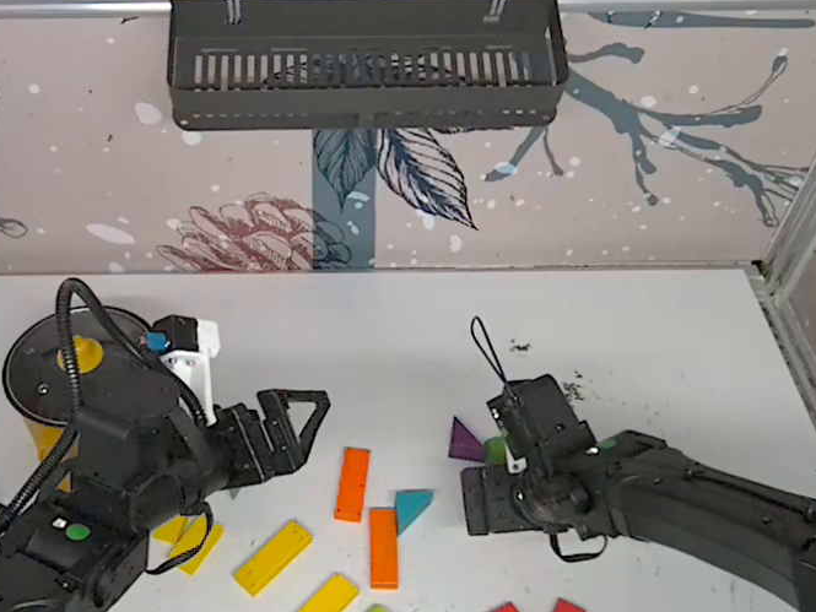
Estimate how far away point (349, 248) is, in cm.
124.8
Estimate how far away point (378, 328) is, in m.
1.26
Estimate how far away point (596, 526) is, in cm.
68.9
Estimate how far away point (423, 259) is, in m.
1.26
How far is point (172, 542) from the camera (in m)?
0.97
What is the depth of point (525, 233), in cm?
122.5
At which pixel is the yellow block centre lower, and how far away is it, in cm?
(335, 592), 93.4 cm
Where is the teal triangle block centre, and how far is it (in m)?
(411, 502), 1.001 m
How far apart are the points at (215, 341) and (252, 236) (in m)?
0.52
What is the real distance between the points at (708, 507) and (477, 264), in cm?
71.1
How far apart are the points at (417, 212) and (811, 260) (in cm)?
53.8
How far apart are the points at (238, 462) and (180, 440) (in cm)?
10.4
